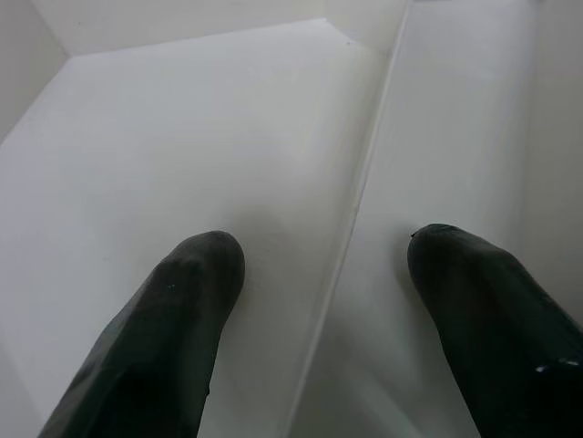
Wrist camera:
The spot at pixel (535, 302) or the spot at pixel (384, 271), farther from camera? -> spot at pixel (384, 271)
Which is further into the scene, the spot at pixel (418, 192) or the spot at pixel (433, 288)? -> spot at pixel (418, 192)
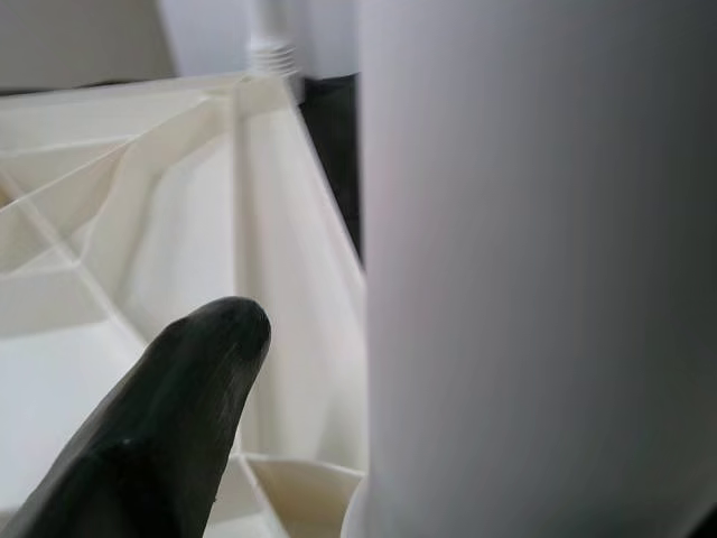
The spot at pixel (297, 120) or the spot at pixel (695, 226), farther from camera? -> spot at pixel (297, 120)
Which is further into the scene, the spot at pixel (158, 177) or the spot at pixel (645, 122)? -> spot at pixel (158, 177)
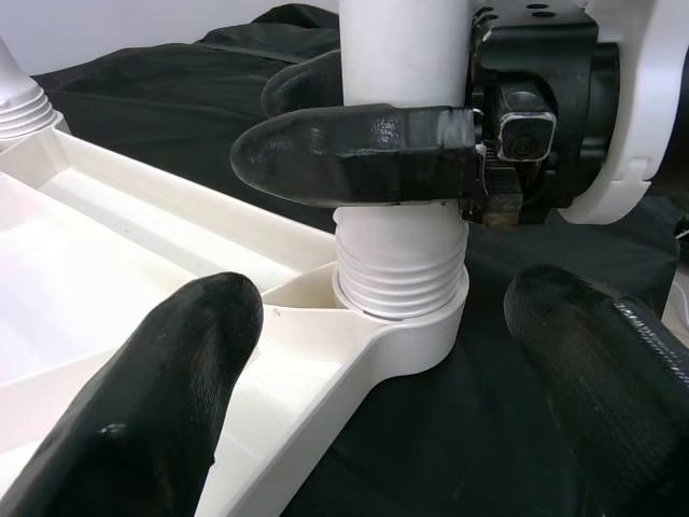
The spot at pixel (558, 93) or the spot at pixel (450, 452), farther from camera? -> spot at pixel (450, 452)
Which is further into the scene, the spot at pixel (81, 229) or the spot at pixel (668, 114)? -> spot at pixel (81, 229)
